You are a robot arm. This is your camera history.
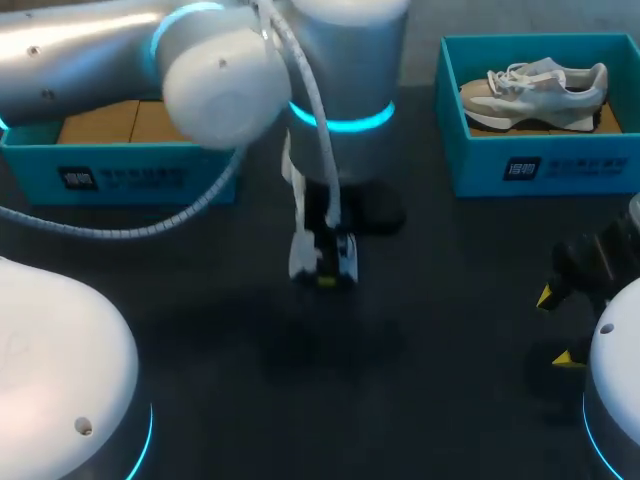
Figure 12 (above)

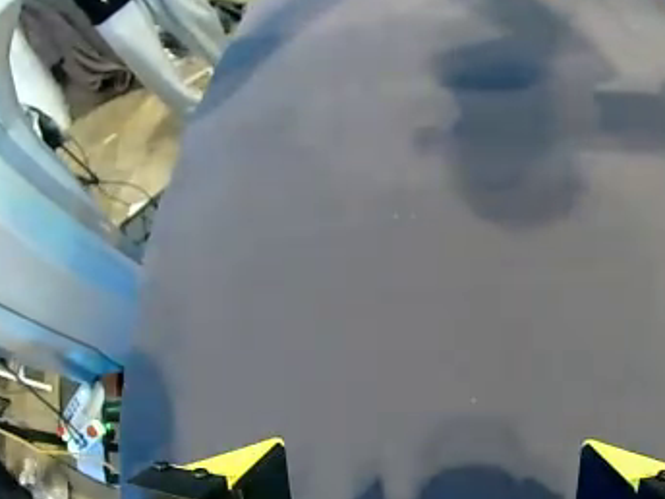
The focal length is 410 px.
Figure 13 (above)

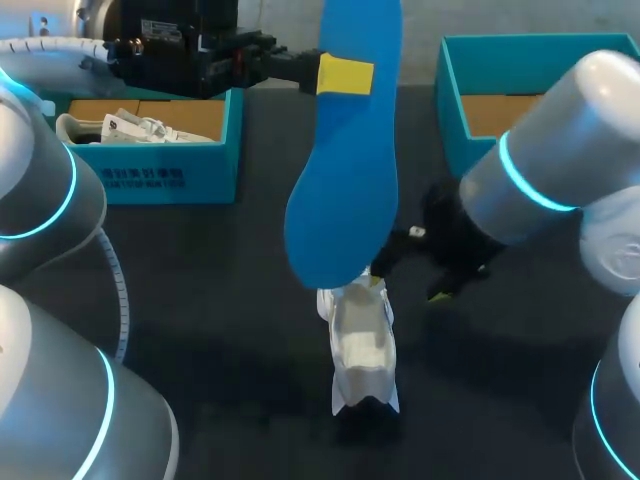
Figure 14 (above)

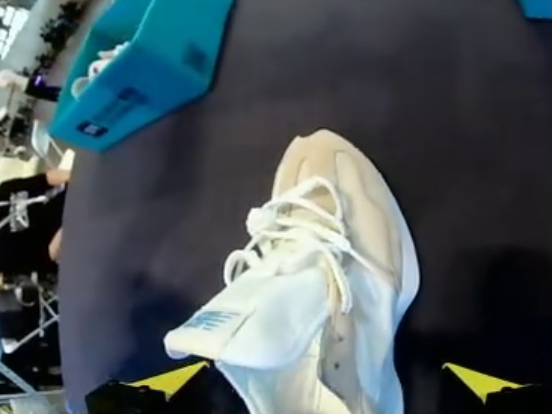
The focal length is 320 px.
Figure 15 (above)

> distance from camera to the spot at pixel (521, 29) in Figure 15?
Approximately 0.210 meters
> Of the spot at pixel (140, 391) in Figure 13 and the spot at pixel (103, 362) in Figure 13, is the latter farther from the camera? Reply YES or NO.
YES
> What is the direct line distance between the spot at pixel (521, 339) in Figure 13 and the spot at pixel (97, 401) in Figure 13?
Approximately 0.987 meters
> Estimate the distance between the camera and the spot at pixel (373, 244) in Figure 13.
Approximately 0.293 meters
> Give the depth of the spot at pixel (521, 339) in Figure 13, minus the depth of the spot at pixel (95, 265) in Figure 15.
-0.322 meters
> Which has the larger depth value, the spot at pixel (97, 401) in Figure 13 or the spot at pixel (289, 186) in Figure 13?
The spot at pixel (97, 401) in Figure 13
